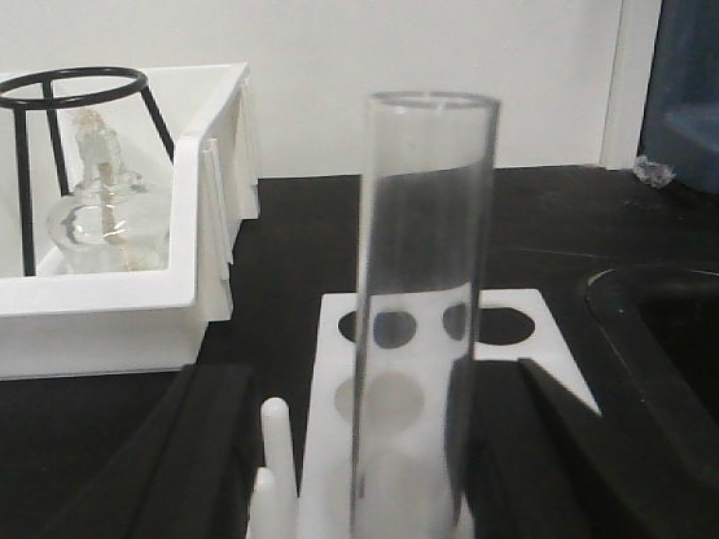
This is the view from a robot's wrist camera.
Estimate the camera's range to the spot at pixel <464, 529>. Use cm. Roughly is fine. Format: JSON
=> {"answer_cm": 10}
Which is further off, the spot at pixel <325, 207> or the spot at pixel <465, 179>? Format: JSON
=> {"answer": "spot at pixel <325, 207>"}
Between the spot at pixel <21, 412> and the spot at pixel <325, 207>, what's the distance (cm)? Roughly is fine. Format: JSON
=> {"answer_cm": 26}
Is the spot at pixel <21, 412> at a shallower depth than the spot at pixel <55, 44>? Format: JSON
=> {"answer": true}
